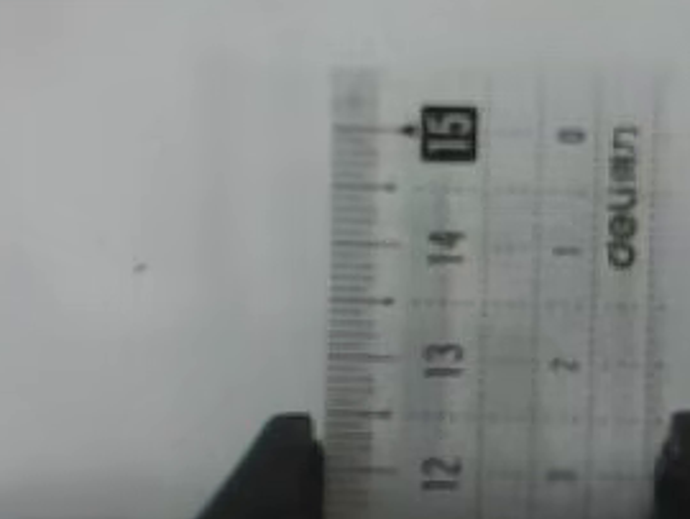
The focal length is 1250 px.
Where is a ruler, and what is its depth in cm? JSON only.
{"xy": [494, 310], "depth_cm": 11.3}
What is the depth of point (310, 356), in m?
0.14
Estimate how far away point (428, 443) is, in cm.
11.2
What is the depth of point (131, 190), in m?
0.14
